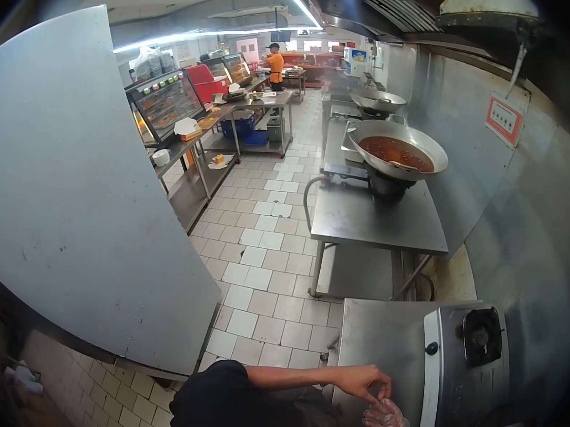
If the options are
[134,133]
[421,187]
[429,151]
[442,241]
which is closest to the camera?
[134,133]

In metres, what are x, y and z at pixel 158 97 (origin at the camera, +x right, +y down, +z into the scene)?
(-1.115, -1.060, 1.527)

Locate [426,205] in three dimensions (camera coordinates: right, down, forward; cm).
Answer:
(78.0, -5.1, 102.5)

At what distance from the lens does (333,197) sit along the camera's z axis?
1.085 m

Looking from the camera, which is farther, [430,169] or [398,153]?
[398,153]

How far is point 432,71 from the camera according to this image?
44.16 inches

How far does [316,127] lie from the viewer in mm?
3121

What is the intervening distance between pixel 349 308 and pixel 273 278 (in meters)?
1.009

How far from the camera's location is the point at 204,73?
81.46 inches

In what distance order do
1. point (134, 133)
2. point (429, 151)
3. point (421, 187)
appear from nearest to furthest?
point (134, 133) < point (429, 151) < point (421, 187)

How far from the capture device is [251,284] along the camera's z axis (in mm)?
1586

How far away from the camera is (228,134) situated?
9.209 feet

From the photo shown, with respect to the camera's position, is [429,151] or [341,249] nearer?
[429,151]

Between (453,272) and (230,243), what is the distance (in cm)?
171.8

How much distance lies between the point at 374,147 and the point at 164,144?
1485 mm

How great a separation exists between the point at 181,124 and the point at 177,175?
88.7 centimetres

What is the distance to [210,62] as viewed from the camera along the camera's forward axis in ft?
8.085

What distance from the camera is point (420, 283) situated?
140.2 cm

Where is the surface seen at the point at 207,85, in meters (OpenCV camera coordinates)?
(-0.916, -1.553, 2.201)

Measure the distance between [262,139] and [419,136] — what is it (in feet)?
6.417

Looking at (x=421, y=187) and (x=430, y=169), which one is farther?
(x=421, y=187)

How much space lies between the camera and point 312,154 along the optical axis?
2.729 meters

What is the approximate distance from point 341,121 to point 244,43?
4.288 metres
